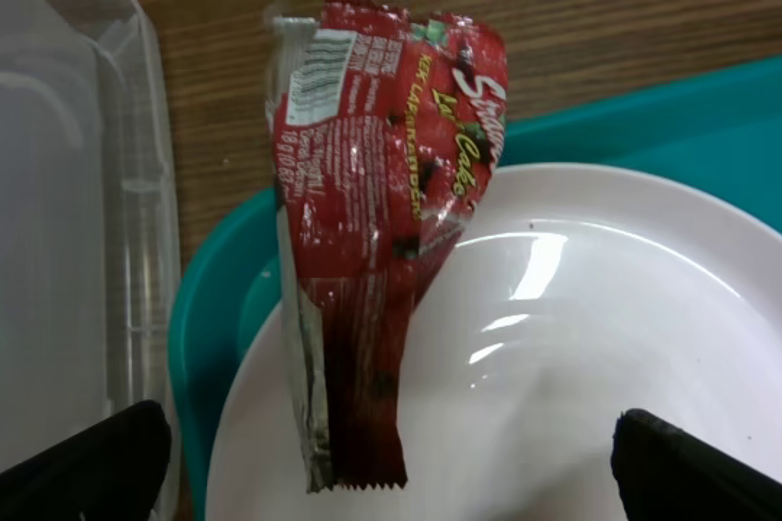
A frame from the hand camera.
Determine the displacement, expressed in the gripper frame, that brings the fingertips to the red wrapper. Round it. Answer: 0 centimeters to the left; 5 centimeters up; 5 centimeters forward
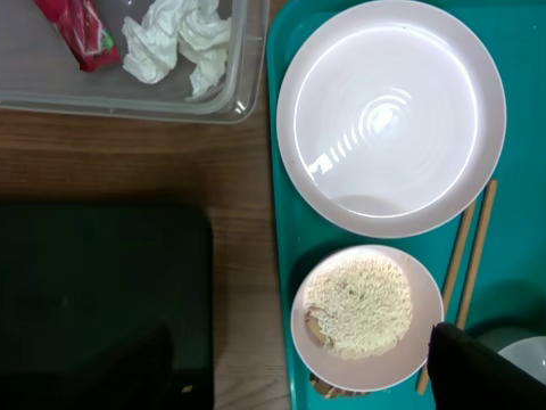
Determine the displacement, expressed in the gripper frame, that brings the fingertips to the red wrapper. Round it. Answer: 15 centimeters to the left; 7 centimeters up; 21 centimeters forward
